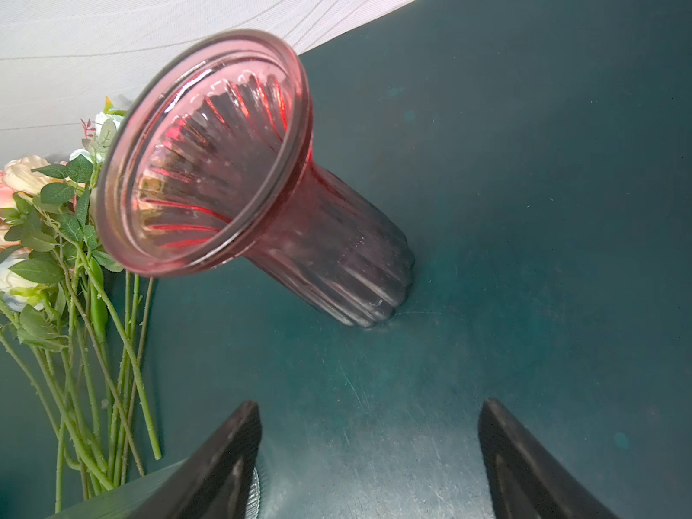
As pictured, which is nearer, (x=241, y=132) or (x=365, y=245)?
(x=241, y=132)

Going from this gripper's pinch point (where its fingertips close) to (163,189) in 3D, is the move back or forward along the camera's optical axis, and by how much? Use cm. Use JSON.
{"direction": "forward", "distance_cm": 4.9}

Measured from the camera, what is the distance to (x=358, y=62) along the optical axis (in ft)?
1.348

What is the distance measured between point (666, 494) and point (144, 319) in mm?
544

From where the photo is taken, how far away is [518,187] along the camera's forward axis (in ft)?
0.909

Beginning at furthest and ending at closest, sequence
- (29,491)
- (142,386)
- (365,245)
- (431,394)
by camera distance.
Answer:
(29,491) → (142,386) → (431,394) → (365,245)

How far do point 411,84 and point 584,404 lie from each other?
14.24 inches

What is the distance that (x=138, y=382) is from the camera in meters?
0.377

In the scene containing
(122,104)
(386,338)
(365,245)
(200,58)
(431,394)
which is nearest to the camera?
(200,58)

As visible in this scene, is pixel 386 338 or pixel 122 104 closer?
pixel 386 338

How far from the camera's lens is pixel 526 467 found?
0.070 m

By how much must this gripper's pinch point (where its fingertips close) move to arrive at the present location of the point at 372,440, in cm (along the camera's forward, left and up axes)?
(16.9, -1.8, -10.3)

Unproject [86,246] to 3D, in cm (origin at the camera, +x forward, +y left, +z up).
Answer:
(43.9, 36.9, 1.8)

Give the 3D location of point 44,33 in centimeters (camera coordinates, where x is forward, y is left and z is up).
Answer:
(45.5, 44.5, 31.2)

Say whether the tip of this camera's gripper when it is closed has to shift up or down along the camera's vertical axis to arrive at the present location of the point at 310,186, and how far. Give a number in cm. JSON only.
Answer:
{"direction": "up", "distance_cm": 8.3}

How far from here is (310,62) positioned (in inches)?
17.65

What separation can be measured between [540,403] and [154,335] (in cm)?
44.7

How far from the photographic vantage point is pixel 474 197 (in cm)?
29.1

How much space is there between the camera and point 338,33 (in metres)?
0.451

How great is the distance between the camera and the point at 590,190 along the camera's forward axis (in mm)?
252

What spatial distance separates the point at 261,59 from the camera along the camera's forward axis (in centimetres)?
13.6

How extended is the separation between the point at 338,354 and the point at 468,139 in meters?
0.257

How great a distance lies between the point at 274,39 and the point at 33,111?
726 mm

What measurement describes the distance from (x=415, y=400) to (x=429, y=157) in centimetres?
23.8

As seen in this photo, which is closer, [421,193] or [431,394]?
[431,394]

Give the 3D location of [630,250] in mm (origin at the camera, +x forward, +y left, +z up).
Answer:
(228, -239, 7)

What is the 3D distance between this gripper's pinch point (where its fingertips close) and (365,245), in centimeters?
12.4
